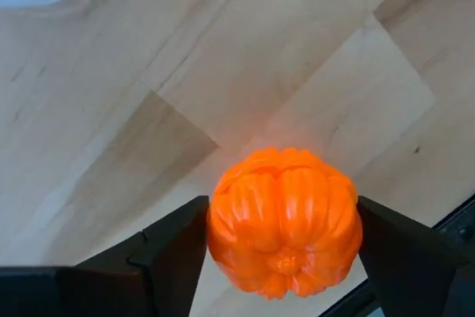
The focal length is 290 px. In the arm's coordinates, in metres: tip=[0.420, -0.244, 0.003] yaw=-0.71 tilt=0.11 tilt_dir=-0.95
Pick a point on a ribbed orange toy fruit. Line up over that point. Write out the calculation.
Ribbed orange toy fruit: at (284, 220)
Spot straight below the gripper: (286, 211)
Offset right in the image ≈ -0.007 m
Offset up in the image ≈ 0.013 m (as if seen from straight overhead; perspective puts the point's pixel below the landing spot)
Image right, in the arm's axes = (cos(yaw), sin(yaw)) = (cos(-0.71), sin(-0.71)) = (0.758, -0.652)
Image up, in the arm's axes = (-sin(yaw), cos(yaw)) = (0.652, 0.758)
Move = offset right · image right + offset up · image up = -0.007 · (0.758, -0.652) + 0.013 · (0.652, 0.758) = (0.003, 0.014) m
Goal = tip + move = (0.420, -0.244) + (0.003, 0.014) = (0.423, -0.230) m
Distance to move = √(0.003² + 0.014²) = 0.014 m
Lined up before the move (within 0.02 m)? 0.014 < 0.02, so yes
